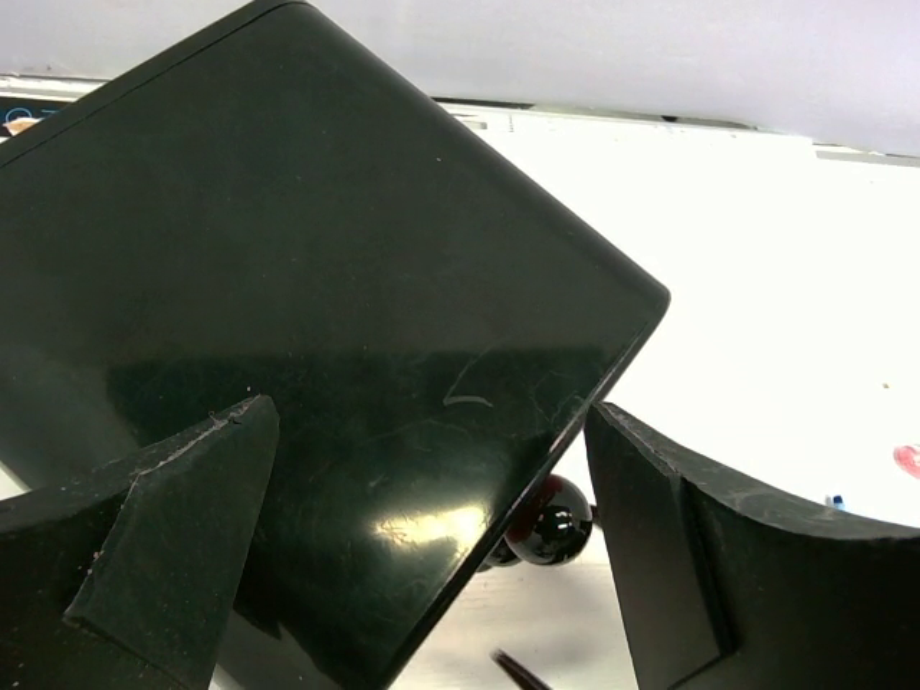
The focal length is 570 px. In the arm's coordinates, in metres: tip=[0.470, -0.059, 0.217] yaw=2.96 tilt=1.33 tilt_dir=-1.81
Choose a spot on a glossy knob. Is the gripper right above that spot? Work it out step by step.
Glossy knob: at (551, 531)
Spot straight below the gripper: (420, 428)
Gap right in the picture: about 0.047 m
Gap up in the picture: about -0.024 m
Picture right, in the arm's axes = (cos(yaw), sin(yaw)) = (cos(2.96), sin(2.96)) = (-0.984, 0.181)
Picture up, in the arm's axes = (-sin(yaw), cos(yaw)) = (-0.181, -0.984)
Move = gap right * picture right + gap up * picture up = 0.047 * (-0.984, 0.181) + (-0.024) * (-0.181, -0.984) = (-0.042, 0.032) m
Target = tip + move = (0.470, -0.059) + (-0.042, 0.032) = (0.428, -0.027) m
Distance to move = sqrt((-0.042)^2 + 0.032^2) = 0.053 m
Lined up (within 0.02 m)? 0.053 >= 0.02, so no
